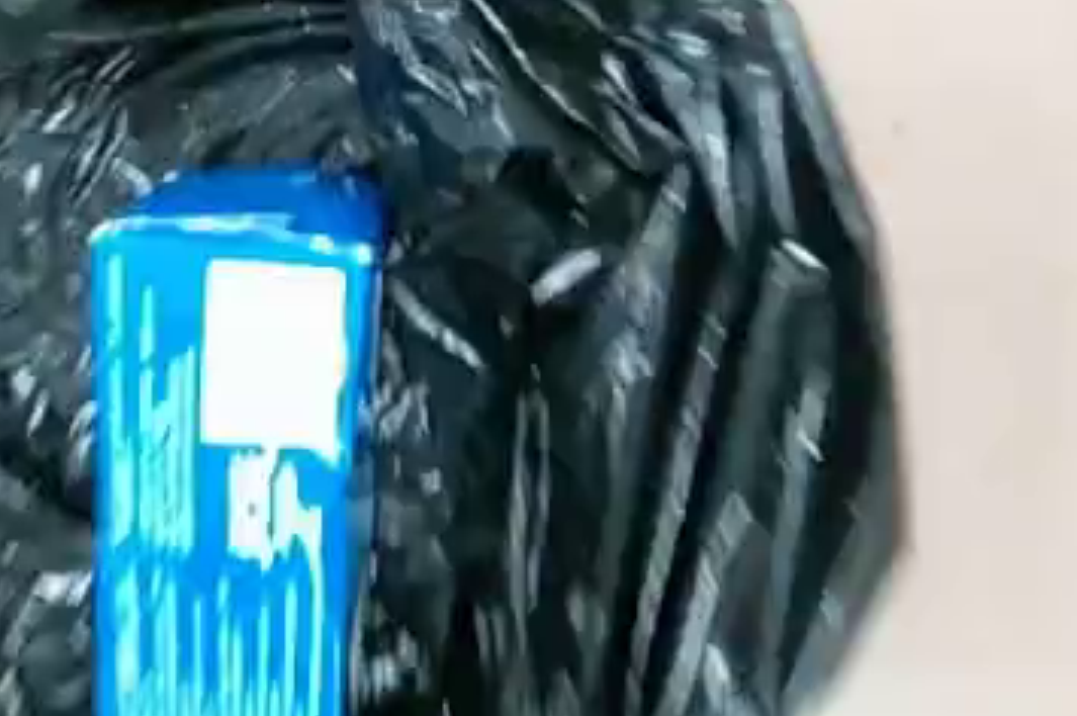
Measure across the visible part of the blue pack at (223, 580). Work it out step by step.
Actual span ≈ 5.5 cm
Edge pixels: (95, 580), (356, 580)
Span in the image = 356 − 95 = 261 px
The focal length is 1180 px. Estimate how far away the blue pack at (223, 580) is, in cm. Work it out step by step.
Depth = focal length × actual span ÷ span in the image = 1180 × 5.5 ÷ 261 = 24.9 cm
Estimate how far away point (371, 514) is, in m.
0.28
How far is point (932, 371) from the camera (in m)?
0.27
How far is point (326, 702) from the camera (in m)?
0.25
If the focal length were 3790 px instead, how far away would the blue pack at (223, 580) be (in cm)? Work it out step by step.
Depth = focal length × actual span ÷ span in the image = 3790 × 5.5 ÷ 261 = 79.9 cm
